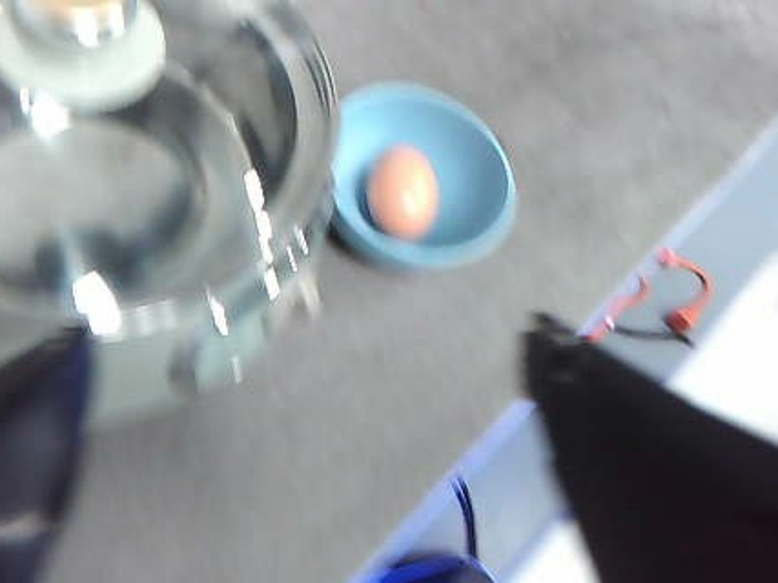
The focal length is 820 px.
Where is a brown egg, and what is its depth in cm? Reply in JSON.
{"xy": [403, 184], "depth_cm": 49.1}
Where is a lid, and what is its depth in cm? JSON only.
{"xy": [39, 97], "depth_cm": 33.2}
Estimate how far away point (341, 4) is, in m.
0.616
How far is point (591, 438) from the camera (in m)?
0.108
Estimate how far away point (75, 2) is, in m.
0.317
